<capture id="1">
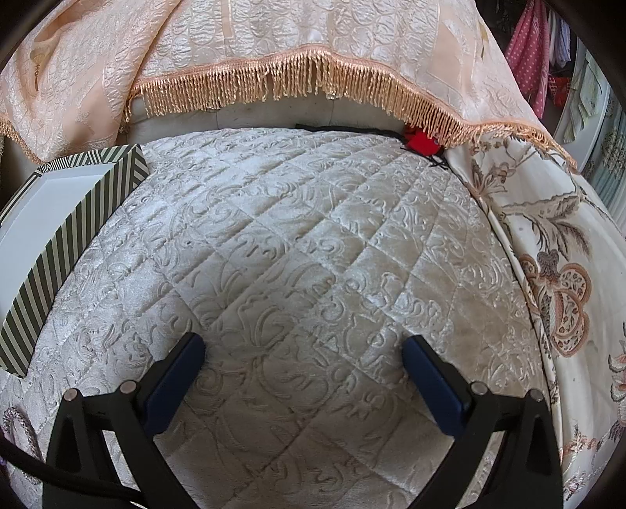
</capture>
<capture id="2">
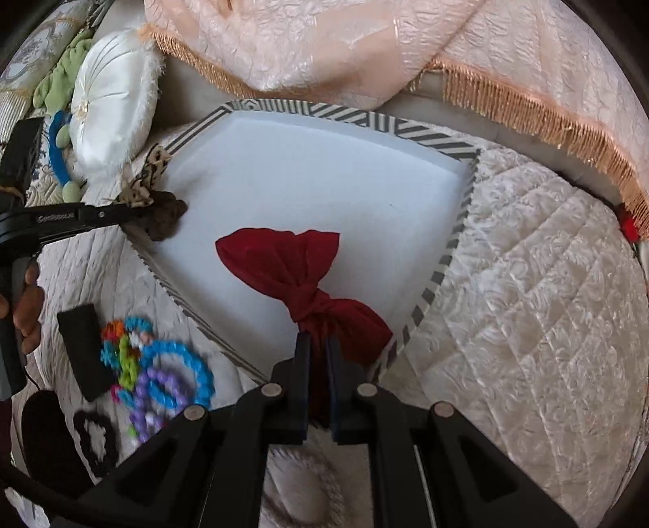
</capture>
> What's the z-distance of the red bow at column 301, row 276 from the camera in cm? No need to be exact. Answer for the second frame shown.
Around 14 cm
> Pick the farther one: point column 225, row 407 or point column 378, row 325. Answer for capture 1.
Point column 378, row 325
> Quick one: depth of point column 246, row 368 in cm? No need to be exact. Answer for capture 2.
Around 13 cm
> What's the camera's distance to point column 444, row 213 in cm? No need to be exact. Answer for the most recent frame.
Around 17 cm
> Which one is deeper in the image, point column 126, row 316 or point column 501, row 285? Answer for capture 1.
Point column 501, row 285
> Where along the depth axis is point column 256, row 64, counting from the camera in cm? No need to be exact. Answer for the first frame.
Around 18 cm
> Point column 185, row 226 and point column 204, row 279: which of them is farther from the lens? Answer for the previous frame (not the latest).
Point column 185, row 226
